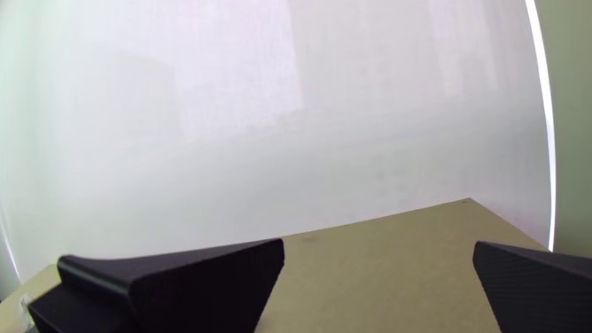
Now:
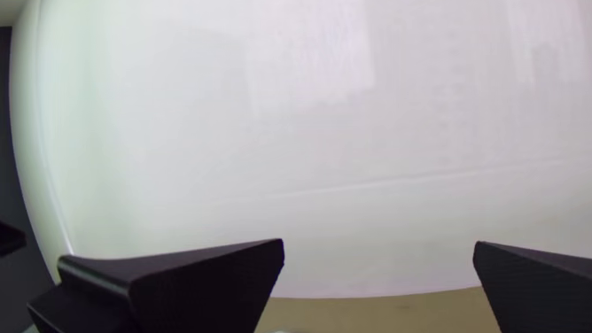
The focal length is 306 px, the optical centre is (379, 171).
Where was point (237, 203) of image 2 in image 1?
[152, 154]
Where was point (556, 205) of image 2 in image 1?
[456, 132]
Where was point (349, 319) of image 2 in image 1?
hidden
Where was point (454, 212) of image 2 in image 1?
[351, 142]
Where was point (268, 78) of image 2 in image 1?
[184, 34]
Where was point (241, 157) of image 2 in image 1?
[157, 108]
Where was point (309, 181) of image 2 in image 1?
[216, 123]
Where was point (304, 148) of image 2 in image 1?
[211, 92]
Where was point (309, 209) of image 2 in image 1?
[216, 150]
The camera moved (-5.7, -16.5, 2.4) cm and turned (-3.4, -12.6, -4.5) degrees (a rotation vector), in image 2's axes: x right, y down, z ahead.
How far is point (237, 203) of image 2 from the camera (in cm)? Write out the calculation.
Match in image 1: (152, 154)
Lens distortion: too large to triangulate
Depth ~ 56.9 cm
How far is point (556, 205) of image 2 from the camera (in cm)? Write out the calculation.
Match in image 1: (456, 132)
Lens distortion: too large to triangulate
Depth ~ 52.9 cm
